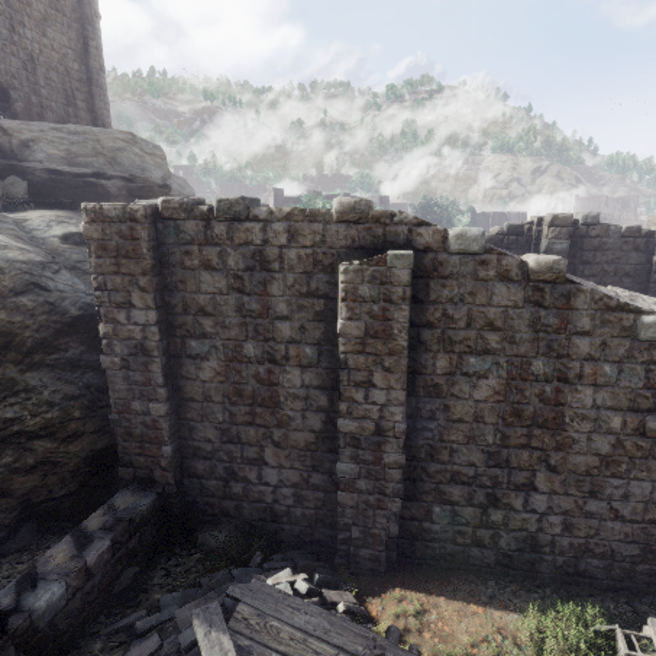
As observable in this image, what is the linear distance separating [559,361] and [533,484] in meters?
2.64

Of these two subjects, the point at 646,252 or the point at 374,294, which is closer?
the point at 374,294

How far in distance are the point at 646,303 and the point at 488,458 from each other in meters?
4.18

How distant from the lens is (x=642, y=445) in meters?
8.19

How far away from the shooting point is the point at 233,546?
1015 cm

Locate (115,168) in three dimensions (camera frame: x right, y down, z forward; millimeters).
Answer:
(-9138, -6939, 21658)

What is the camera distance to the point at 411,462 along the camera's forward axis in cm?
943

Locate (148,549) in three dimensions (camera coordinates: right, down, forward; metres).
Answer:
(-3.73, 4.70, 10.26)

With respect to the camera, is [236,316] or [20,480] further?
[20,480]

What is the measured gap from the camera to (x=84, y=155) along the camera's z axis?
21139 mm

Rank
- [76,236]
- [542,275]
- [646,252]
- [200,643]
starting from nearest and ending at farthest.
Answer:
[200,643], [542,275], [76,236], [646,252]

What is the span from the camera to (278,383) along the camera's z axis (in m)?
9.73

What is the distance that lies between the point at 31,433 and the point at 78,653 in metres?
4.64

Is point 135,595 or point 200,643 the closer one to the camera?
point 200,643

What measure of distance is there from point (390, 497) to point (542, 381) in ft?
12.5

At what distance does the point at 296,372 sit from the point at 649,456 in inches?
280

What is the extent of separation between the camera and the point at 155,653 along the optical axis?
786 cm

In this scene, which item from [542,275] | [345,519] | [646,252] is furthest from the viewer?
[646,252]

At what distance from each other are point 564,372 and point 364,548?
546 cm

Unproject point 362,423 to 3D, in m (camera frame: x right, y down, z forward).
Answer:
(0.72, 1.88, 9.01)

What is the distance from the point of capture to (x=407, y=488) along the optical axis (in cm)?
959

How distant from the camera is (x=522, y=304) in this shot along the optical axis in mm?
8156

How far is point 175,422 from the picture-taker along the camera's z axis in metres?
10.6
